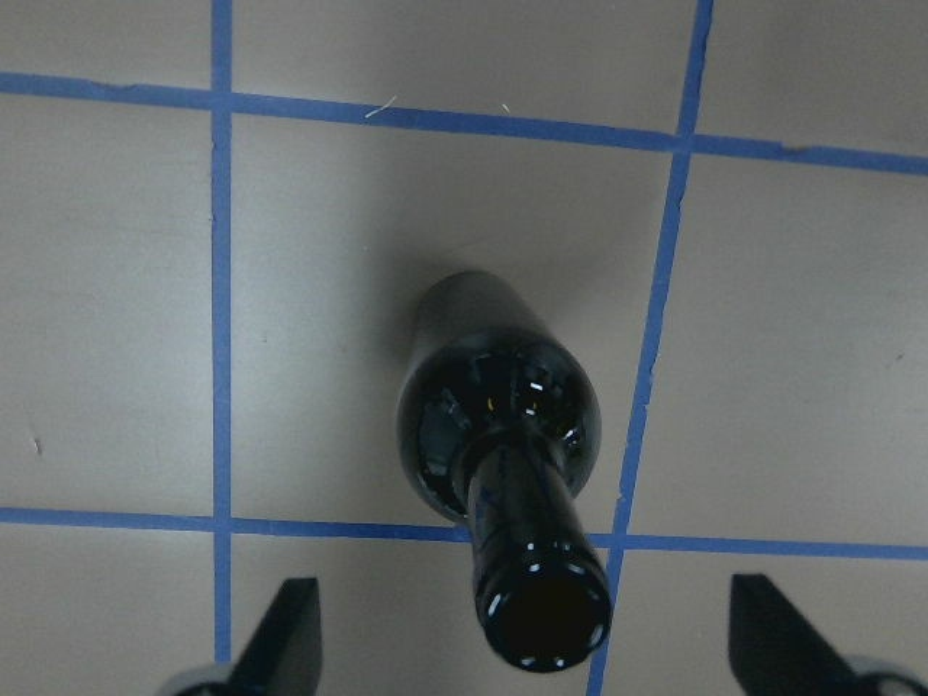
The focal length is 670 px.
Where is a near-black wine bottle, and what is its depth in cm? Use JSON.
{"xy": [498, 424], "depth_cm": 20.6}
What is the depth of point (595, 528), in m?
0.416
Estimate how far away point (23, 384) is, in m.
0.370
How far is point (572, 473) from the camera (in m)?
0.224
